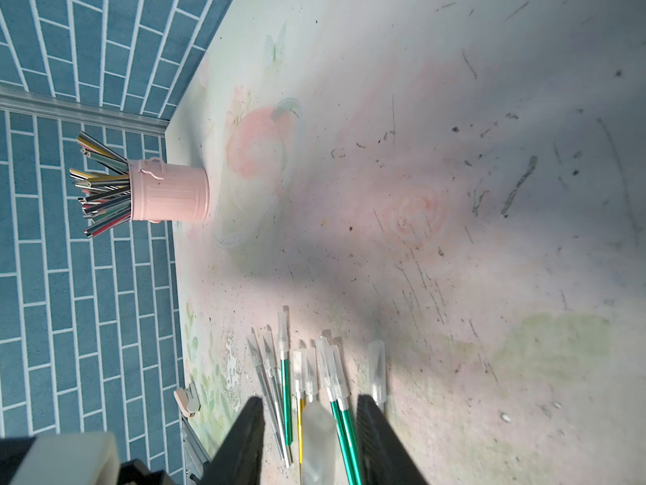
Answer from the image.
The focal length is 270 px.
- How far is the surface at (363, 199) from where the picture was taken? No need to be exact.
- roughly 0.22 m
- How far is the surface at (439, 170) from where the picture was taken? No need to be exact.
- roughly 0.17 m
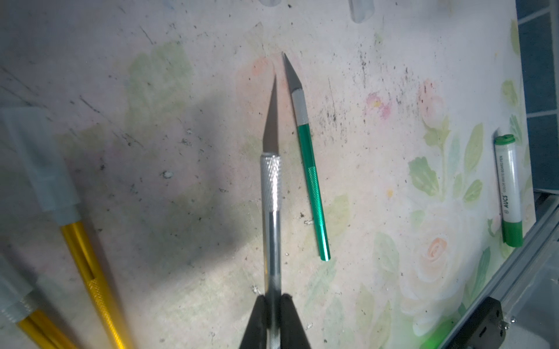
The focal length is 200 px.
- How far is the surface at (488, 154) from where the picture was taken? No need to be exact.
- roughly 0.22 m
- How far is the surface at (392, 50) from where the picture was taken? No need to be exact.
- roughly 0.15 m
